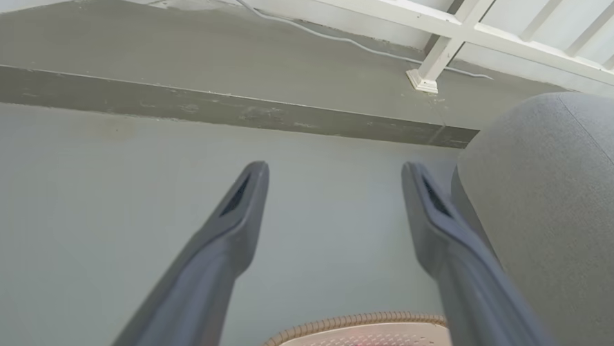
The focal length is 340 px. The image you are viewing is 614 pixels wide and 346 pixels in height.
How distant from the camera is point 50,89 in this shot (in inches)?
20.08

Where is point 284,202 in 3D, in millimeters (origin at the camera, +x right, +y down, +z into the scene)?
(-38, 49, 576)

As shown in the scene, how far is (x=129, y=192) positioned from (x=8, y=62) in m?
0.253

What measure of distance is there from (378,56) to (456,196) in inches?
16.41

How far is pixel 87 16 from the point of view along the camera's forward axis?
23.07 inches

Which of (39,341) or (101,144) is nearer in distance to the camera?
(39,341)

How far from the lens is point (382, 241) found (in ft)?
1.936

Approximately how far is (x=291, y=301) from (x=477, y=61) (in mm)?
918

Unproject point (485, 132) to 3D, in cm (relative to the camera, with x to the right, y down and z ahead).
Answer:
(31.0, -7.0, 56.4)

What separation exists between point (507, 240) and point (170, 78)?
594 millimetres

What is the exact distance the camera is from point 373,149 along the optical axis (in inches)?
28.42

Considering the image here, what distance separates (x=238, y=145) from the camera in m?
0.615

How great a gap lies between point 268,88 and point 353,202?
10.38 inches

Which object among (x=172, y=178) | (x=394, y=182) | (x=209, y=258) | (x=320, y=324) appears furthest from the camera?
(x=394, y=182)

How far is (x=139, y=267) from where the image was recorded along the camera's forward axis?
44.8 cm

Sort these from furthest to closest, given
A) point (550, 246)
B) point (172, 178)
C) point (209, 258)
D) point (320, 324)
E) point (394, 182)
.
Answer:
point (394, 182) > point (172, 178) > point (550, 246) > point (320, 324) > point (209, 258)

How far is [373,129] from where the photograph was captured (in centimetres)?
71.1

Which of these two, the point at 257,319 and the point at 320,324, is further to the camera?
the point at 257,319

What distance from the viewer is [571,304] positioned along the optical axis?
0.405 meters

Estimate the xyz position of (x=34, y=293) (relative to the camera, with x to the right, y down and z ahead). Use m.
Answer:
(-0.314, 0.139, 0.395)

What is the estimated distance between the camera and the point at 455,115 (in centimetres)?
78.2

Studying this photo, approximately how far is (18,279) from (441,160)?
2.524 ft

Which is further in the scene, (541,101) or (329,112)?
(329,112)
